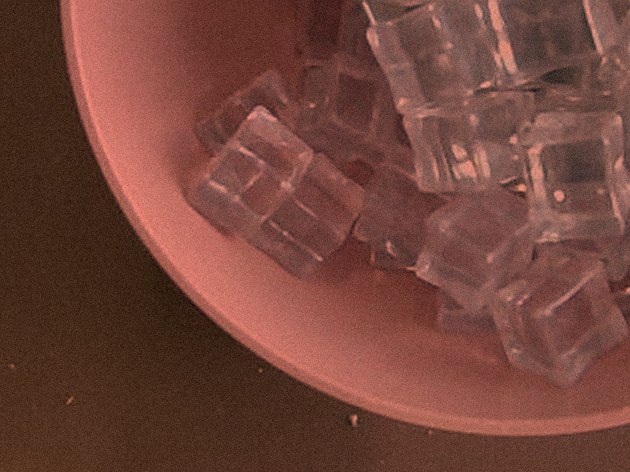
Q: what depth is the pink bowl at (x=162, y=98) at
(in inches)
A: Approx. 9.6 inches
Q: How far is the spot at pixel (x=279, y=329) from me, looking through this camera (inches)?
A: Approx. 8.8 inches
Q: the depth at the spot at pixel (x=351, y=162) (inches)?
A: Approx. 10.0 inches
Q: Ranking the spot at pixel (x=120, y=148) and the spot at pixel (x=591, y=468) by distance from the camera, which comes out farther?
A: The spot at pixel (x=591, y=468)
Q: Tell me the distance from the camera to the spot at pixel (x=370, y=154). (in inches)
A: Approx. 9.8 inches
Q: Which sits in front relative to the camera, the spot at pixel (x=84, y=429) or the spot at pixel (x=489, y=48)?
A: The spot at pixel (x=489, y=48)
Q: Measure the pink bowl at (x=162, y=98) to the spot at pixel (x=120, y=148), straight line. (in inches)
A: Approx. 1.2 inches
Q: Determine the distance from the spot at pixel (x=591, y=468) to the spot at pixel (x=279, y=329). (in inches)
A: Approx. 5.4 inches
